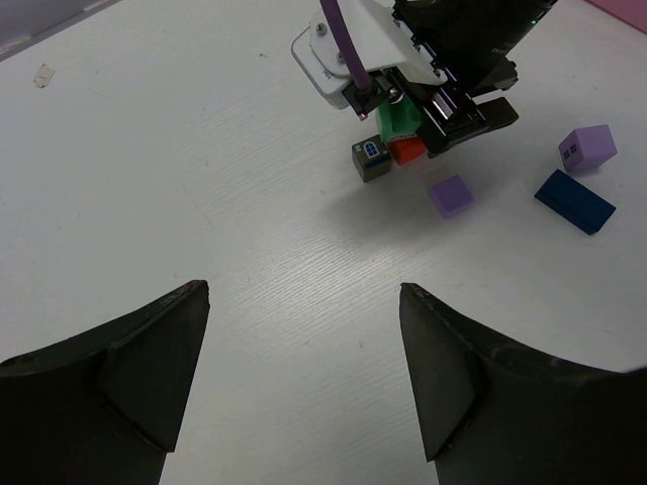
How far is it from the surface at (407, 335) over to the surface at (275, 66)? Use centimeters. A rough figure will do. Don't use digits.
thirty-nine centimetres

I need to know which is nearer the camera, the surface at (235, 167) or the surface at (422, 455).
the surface at (422, 455)

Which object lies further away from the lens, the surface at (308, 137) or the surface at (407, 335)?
the surface at (308, 137)

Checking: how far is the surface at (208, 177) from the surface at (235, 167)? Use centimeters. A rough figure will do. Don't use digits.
three centimetres

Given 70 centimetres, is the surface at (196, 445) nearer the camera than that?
yes

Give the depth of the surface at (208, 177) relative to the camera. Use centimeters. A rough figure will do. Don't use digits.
forty-one centimetres

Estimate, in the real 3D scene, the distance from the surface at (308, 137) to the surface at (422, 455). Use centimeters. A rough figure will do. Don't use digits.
thirty-one centimetres

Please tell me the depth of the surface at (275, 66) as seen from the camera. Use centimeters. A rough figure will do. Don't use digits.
forty-four centimetres

